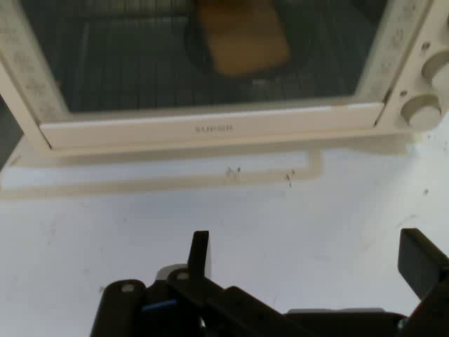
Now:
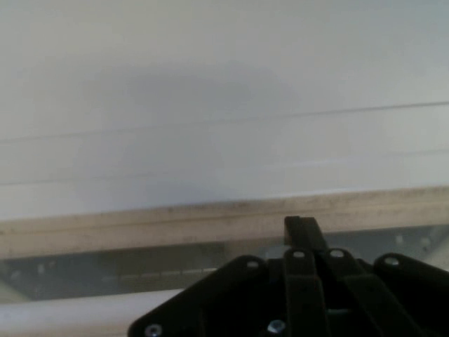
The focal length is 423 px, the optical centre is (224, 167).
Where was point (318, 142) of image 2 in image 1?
out of view
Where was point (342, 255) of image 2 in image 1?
on the gripper
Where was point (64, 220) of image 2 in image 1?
out of view
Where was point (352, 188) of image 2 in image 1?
out of view
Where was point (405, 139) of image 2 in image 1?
out of view
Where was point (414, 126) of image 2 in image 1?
out of view
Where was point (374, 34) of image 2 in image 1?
out of view
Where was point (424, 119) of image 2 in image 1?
out of view
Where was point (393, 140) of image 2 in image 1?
out of view
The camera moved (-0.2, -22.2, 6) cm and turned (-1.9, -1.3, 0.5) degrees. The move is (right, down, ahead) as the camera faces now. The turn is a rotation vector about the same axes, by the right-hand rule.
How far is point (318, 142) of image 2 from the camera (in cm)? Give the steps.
Same point in image 1: out of view, so can't triangulate
Depth by eye ≈ 24.8 cm
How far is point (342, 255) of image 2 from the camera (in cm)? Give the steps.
Same point in image 1: it moves with the camera, so can't triangulate
Depth by eye ≈ 13.7 cm
